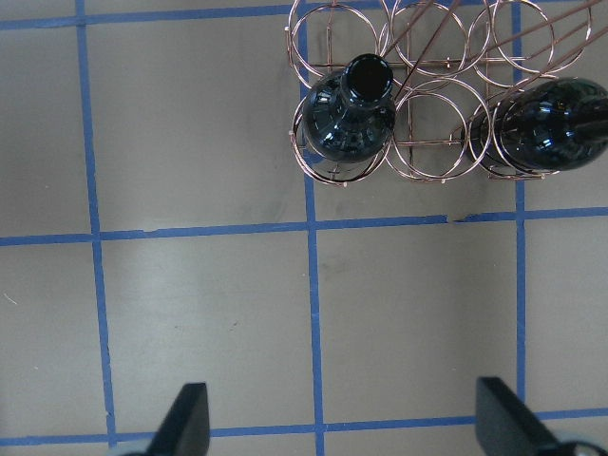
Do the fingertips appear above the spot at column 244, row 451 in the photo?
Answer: yes
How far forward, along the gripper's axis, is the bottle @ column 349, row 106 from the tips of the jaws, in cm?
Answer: approximately 10.7 centimeters
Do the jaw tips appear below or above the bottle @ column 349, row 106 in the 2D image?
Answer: below
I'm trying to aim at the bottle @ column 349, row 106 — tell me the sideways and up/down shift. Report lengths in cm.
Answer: right: 1.3 centimeters; up: 12.0 centimeters
